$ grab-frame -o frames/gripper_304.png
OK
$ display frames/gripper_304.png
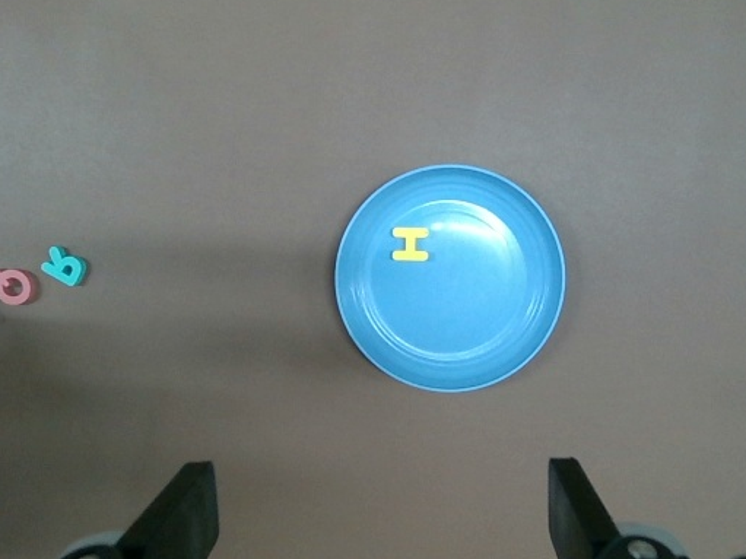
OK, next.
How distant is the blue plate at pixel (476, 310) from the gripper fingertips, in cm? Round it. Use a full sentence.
The gap between the jaw tips and the blue plate at pixel (476, 310) is about 35 cm.
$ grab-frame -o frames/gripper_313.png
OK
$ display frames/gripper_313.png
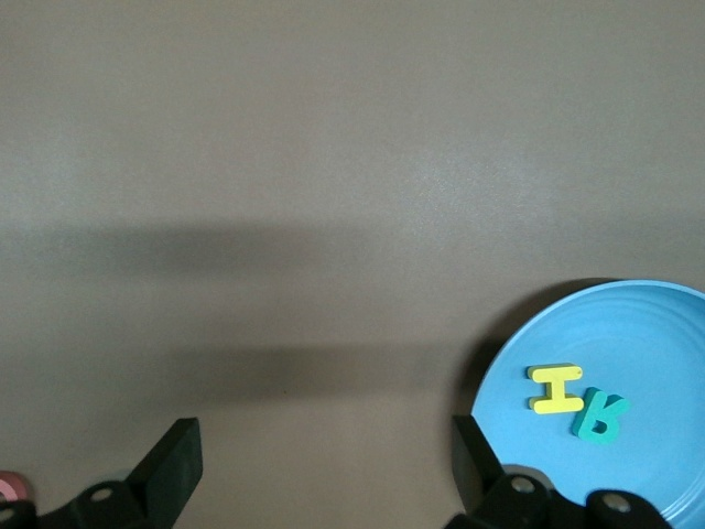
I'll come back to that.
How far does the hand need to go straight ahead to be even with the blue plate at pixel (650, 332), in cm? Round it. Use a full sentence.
The forward offset of the blue plate at pixel (650, 332) from the gripper's fingertips along the approach axis is 10 cm.
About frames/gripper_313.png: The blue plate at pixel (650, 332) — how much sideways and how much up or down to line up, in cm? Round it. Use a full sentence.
To center the blue plate at pixel (650, 332) on the tool axis, the gripper moves 20 cm to the right and 1 cm up.
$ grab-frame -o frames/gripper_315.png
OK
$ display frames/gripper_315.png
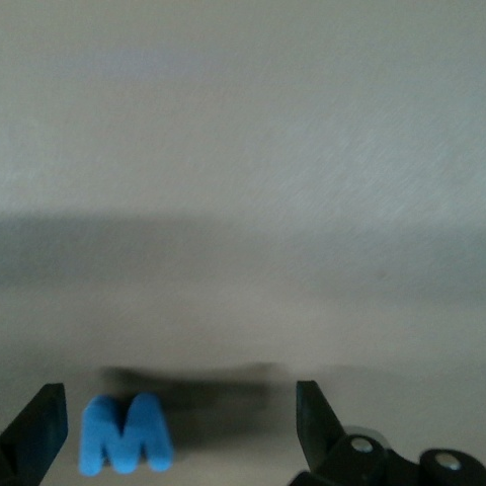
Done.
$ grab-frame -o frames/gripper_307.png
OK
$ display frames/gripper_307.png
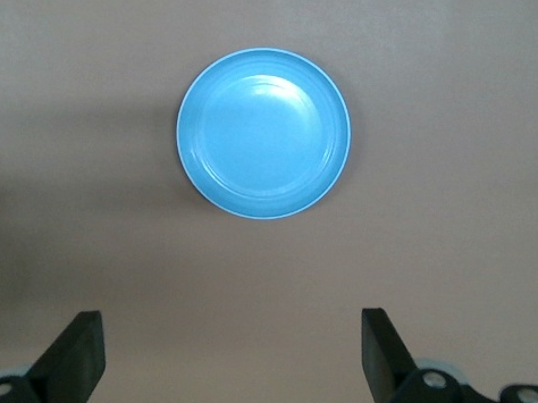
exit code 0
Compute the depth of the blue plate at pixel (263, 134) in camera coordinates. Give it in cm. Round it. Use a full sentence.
Along the camera's viewing axis, the blue plate at pixel (263, 134) is 52 cm out.
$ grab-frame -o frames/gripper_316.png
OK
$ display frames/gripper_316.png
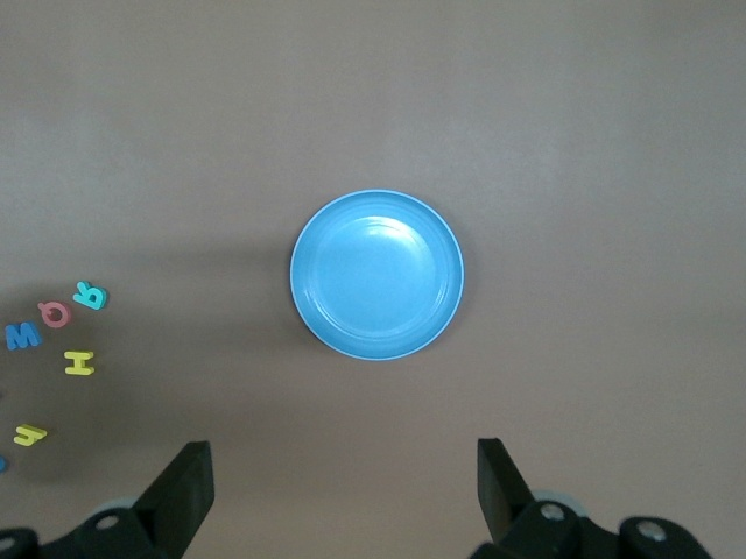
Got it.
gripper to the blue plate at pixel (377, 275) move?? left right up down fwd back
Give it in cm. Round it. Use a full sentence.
To touch the blue plate at pixel (377, 275), the robot must shift its gripper 2 cm to the right, 2 cm up and 37 cm forward.
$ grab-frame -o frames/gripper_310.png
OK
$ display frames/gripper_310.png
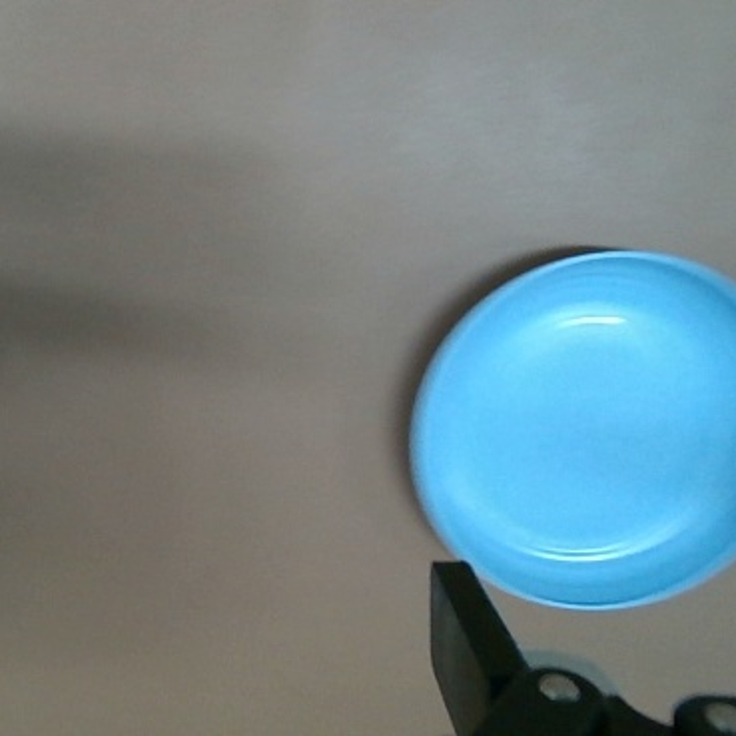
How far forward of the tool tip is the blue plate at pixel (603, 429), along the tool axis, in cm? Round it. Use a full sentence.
Moving straight along its axis, the tool tip reaches the level of the blue plate at pixel (603, 429) after 25 cm.
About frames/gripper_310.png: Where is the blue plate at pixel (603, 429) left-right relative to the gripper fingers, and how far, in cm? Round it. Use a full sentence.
The side offset from the fingertips to the blue plate at pixel (603, 429) works out to 20 cm to the right.
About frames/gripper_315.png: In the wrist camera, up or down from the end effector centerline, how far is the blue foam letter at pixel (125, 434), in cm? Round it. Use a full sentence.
In the wrist view, the vertical jog that puts the tool tip in line with the blue foam letter at pixel (125, 434) is 2 cm down.
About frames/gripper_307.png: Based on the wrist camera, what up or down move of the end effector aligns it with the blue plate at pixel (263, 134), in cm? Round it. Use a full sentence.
In the tool frame, the blue plate at pixel (263, 134)'s up/down displacement from the approach line is 4 cm up.
